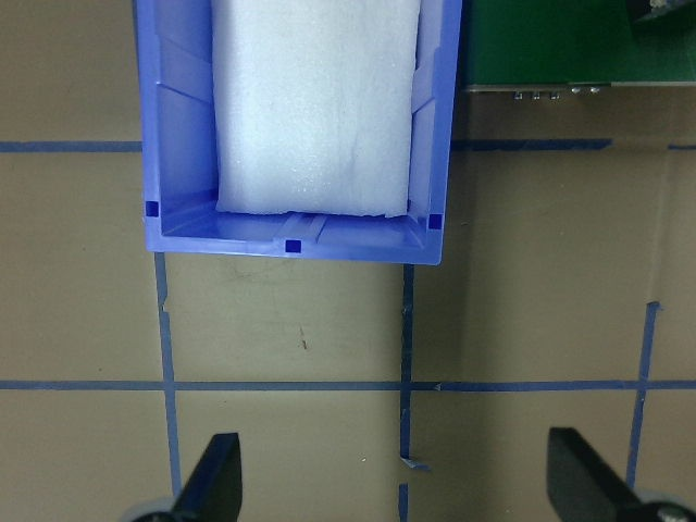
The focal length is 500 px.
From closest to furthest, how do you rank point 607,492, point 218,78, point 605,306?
point 607,492 < point 218,78 < point 605,306

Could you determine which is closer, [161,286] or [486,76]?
[486,76]

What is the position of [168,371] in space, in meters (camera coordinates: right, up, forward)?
(-0.188, -0.113, 0.512)

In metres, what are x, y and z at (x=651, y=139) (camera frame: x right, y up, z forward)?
(0.276, 0.111, 0.463)

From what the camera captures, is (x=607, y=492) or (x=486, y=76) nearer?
(x=607, y=492)

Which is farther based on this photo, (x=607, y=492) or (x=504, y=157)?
(x=504, y=157)

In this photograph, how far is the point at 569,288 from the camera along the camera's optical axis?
493 mm

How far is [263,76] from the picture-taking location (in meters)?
0.42

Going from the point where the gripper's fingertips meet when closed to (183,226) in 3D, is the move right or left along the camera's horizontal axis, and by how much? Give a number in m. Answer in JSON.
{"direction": "left", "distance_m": 0.137}

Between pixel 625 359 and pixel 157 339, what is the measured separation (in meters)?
0.47

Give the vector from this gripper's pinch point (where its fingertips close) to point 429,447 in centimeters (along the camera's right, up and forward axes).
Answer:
(6.8, -13.9, 36.8)

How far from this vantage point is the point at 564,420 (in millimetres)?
523

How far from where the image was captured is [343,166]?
43.4 centimetres

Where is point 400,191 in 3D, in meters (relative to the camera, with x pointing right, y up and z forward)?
(0.042, 0.060, 0.439)

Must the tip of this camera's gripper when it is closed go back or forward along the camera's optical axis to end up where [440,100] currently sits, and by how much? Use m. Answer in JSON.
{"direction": "forward", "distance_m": 0.165}

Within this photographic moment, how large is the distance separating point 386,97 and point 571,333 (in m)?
0.29

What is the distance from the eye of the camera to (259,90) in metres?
0.42

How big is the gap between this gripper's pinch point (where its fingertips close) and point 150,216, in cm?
24.8

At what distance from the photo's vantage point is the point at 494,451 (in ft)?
1.74

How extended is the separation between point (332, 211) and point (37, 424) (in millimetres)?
388

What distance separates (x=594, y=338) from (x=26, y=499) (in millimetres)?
625

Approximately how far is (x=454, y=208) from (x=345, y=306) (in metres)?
0.14

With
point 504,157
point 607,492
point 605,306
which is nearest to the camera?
point 607,492

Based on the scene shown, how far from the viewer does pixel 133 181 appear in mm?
472

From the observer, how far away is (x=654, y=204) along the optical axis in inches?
18.74

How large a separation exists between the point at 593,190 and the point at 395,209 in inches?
7.58

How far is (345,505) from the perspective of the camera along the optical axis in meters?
0.54
